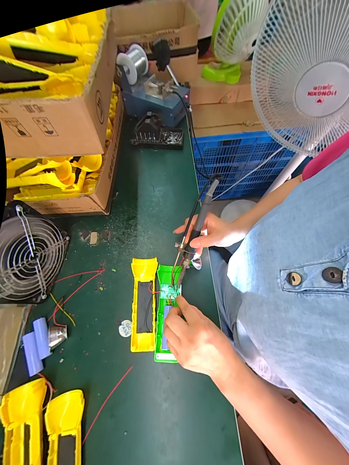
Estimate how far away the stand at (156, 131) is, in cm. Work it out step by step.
Edges: (130, 140), (183, 140)
Real span ≈ 15.7 cm
Span in pixels = 183 − 130 = 53 px
Focal length ≈ 160 px
Distance = focal length × real span ÷ span in pixels = 160 × 15.7 ÷ 53 = 47.4 cm
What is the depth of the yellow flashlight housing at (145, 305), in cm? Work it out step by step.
Edges: (144, 259), (144, 351)
Real span ≈ 18.1 cm
Span in pixels = 351 − 259 = 92 px
Distance = focal length × real span ÷ span in pixels = 160 × 18.1 ÷ 92 = 31.5 cm
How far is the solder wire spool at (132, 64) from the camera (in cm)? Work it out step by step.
Edges: (119, 53), (137, 81)
Real span ≈ 9.8 cm
Span in pixels = √((137 − 119)² + (81 − 53)²) = 33 px
Distance = focal length × real span ÷ span in pixels = 160 × 9.8 ÷ 33 = 47.5 cm
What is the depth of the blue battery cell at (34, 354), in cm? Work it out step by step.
Edges: (27, 333), (37, 374)
Real span ≈ 7.3 cm
Span in pixels = √((37 − 27)² + (374 − 333)²) = 42 px
Distance = focal length × real span ÷ span in pixels = 160 × 7.3 ÷ 42 = 27.8 cm
